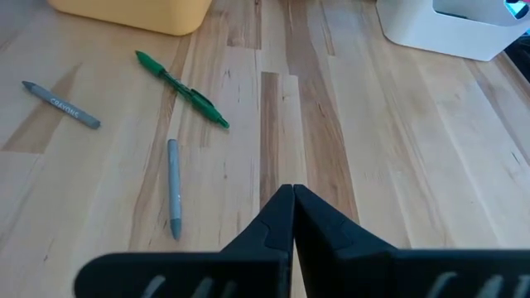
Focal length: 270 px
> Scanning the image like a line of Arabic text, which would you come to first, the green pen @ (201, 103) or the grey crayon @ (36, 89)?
the green pen
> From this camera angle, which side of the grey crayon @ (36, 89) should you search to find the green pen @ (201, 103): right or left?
right
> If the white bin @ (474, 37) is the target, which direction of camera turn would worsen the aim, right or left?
left
